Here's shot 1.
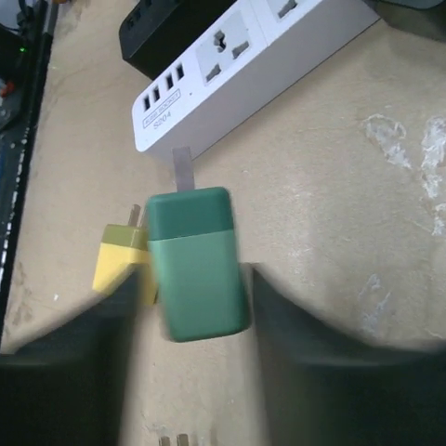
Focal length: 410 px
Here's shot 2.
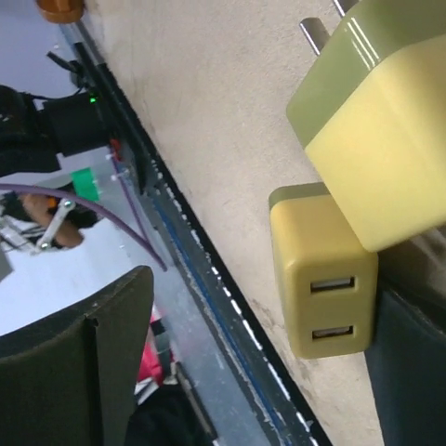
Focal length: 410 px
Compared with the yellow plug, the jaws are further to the left in the image.
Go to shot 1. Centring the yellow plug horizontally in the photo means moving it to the right.
